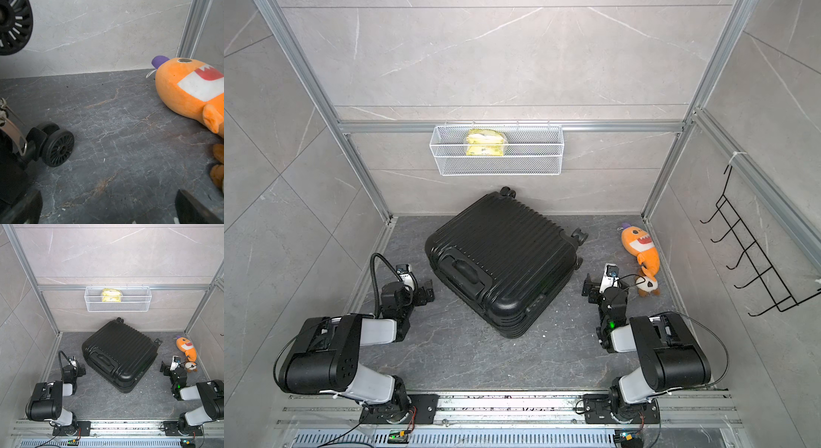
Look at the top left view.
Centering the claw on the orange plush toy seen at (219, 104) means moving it 16.5 centimeters to the right and 0.9 centimeters up.
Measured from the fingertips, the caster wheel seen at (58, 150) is 11.8 centimeters away.
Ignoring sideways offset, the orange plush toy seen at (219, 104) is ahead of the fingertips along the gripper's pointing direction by 13.5 centimeters.
